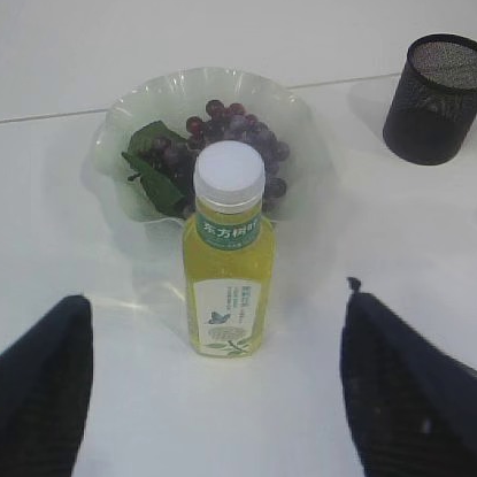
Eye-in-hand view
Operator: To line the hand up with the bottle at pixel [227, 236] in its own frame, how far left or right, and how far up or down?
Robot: right by 9 mm, down by 75 mm
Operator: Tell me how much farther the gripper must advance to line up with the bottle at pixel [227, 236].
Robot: 200 mm
